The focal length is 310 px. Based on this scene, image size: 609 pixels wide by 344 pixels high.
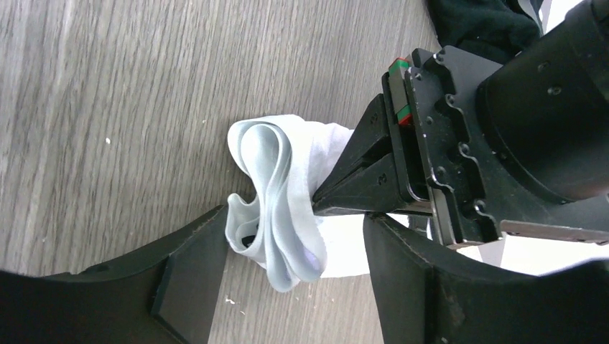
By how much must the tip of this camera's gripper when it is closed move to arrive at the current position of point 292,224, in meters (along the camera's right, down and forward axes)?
(-0.001, 0.005, -0.001)

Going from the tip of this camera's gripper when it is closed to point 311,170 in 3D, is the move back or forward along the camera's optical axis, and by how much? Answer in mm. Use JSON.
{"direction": "forward", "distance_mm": 23}

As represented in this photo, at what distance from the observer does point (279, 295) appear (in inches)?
7.36

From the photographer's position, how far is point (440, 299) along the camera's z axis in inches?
2.68

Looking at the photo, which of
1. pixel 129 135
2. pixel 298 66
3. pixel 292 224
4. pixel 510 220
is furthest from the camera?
pixel 298 66

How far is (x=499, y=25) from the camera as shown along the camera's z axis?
0.267 meters

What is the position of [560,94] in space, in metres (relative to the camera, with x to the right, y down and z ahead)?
(0.076, -0.024, 0.090)

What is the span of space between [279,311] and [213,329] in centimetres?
4.5

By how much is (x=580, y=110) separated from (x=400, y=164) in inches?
2.08

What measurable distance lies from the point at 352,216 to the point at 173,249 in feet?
0.430

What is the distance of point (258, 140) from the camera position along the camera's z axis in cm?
14.9

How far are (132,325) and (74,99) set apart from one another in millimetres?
84

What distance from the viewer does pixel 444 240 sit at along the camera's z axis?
0.100 meters

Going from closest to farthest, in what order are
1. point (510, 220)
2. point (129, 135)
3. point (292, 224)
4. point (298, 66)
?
1. point (510, 220)
2. point (129, 135)
3. point (292, 224)
4. point (298, 66)

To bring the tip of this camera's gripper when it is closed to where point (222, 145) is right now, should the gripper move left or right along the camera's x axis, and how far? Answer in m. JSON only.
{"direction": "left", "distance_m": 0.034}

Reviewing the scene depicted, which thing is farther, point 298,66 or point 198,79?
point 298,66

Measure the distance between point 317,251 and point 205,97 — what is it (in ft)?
0.291

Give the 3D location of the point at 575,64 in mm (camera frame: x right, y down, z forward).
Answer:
(77, -31, 86)

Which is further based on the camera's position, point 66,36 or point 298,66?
point 298,66

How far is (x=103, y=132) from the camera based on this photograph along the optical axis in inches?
4.48

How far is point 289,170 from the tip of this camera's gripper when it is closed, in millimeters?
21

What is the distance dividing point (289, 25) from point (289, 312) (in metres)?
0.169

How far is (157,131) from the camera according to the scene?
0.127 metres

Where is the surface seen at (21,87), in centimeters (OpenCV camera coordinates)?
(-8.8, -2.8, 9.7)

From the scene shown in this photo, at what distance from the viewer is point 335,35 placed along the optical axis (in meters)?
0.191

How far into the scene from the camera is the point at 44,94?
0.101 metres
